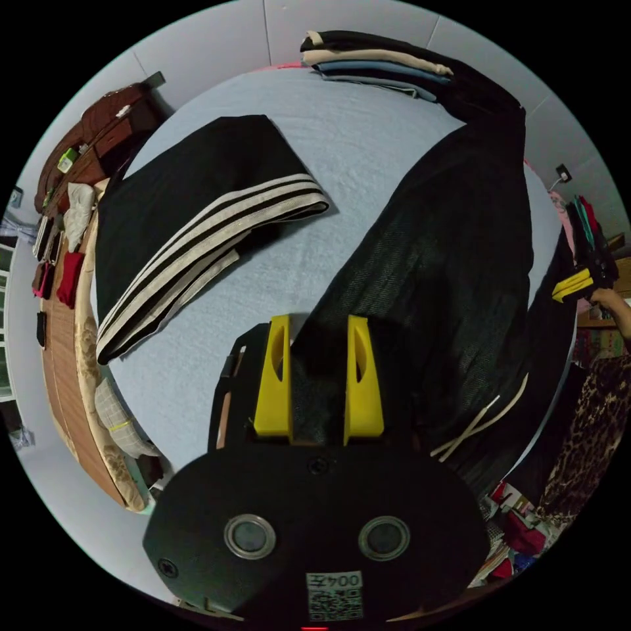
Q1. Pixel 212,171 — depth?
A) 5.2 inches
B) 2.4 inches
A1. A) 5.2 inches

